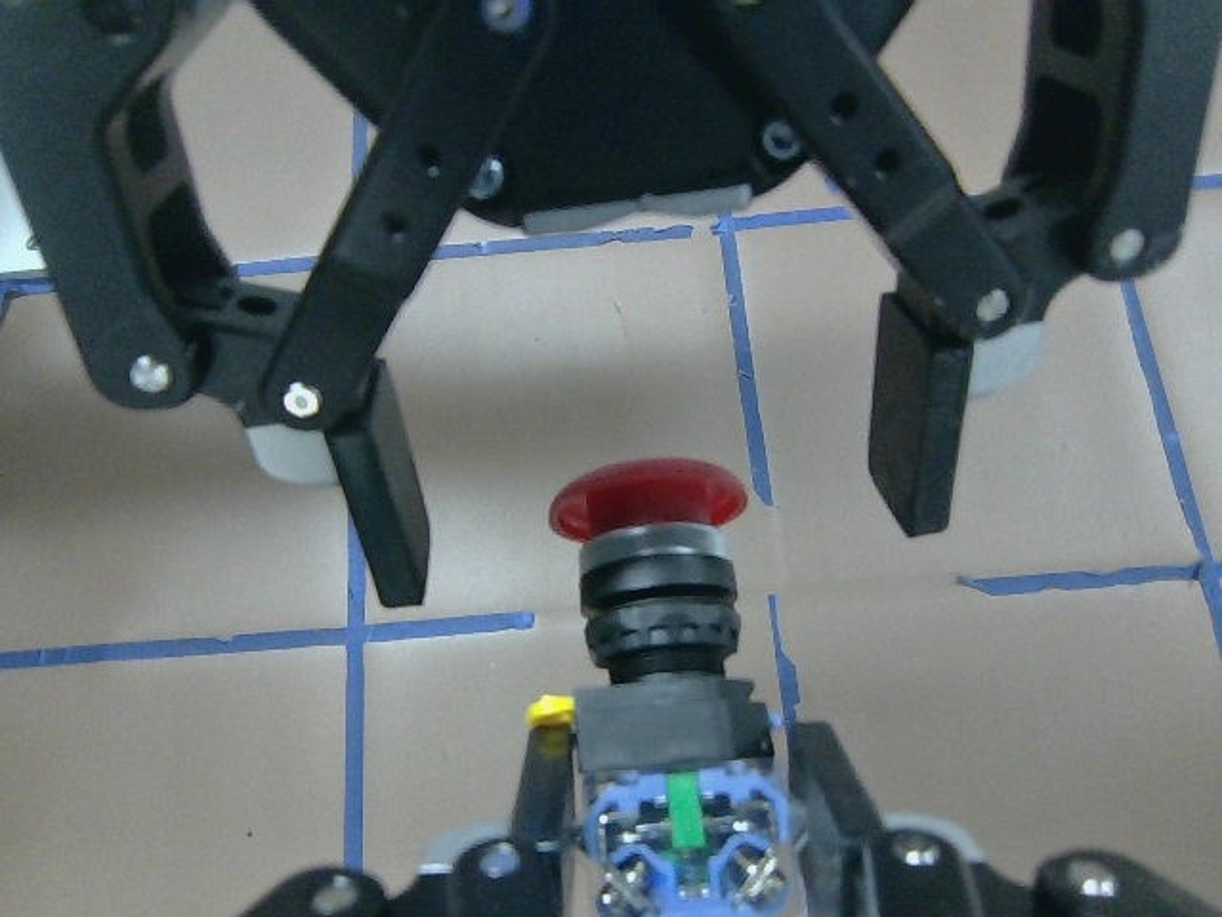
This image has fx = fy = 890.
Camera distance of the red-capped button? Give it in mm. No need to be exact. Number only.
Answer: 160
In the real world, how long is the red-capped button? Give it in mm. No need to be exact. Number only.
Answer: 36
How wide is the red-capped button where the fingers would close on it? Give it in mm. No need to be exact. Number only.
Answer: 11
